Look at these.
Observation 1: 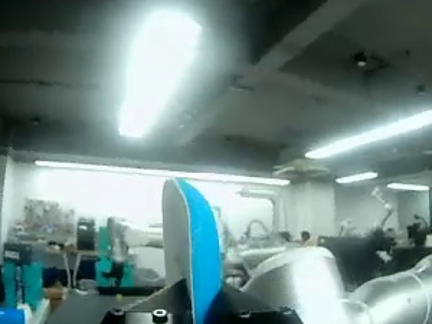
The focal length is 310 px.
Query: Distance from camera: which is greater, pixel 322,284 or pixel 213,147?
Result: pixel 213,147
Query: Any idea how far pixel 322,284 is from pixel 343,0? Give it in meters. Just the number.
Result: 2.12
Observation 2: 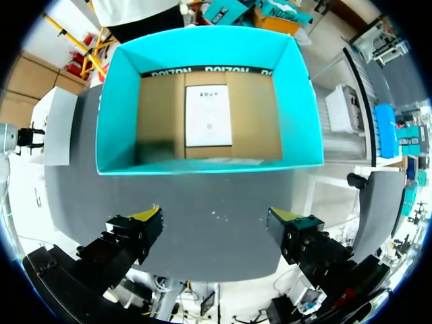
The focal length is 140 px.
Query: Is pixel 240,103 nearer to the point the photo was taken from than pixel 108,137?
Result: Nope.
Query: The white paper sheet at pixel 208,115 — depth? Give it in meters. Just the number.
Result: 0.34
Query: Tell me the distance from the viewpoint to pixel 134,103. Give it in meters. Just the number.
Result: 0.32
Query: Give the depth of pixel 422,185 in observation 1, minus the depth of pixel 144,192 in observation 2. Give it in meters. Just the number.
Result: 5.85
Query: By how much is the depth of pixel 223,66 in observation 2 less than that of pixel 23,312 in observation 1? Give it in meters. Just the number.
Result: 0.88
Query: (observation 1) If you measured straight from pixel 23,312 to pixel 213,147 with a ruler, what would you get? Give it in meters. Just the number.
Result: 5.18
